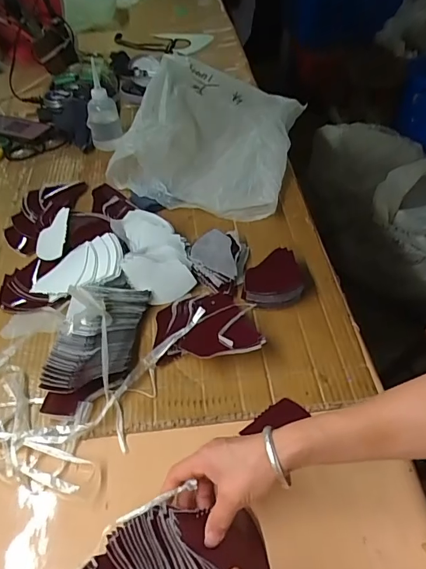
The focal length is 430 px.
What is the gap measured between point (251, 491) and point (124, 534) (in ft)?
0.440

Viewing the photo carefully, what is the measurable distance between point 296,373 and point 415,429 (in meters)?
0.192

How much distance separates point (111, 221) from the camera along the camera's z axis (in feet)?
2.319

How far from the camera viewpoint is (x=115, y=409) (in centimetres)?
53.7

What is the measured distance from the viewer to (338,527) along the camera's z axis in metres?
0.447

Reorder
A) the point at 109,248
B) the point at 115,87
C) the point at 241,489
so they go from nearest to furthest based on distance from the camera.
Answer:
the point at 241,489 → the point at 109,248 → the point at 115,87

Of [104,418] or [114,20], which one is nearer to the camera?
[104,418]

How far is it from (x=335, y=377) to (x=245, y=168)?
0.462m

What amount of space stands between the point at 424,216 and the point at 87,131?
1212 mm

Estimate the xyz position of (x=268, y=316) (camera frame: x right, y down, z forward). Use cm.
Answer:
(8.1, 4.7, 62.6)

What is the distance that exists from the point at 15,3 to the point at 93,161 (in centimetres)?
40.1

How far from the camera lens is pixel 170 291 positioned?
649 mm

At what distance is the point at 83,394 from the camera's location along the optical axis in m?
0.521

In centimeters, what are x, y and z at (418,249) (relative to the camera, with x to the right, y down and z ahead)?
(71.0, -12.0, 149.8)

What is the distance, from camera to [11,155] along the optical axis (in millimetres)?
904

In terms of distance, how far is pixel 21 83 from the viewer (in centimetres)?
112.0

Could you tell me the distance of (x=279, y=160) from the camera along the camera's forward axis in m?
0.841

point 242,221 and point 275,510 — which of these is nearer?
point 275,510

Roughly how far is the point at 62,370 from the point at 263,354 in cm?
25.5

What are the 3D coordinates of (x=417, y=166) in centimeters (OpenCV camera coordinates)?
(80.1, -46.0, 169.4)

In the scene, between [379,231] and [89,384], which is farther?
[379,231]

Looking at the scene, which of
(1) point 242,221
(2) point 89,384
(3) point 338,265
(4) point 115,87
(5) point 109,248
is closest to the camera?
(2) point 89,384

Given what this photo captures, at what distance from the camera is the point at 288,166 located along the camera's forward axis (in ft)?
2.803
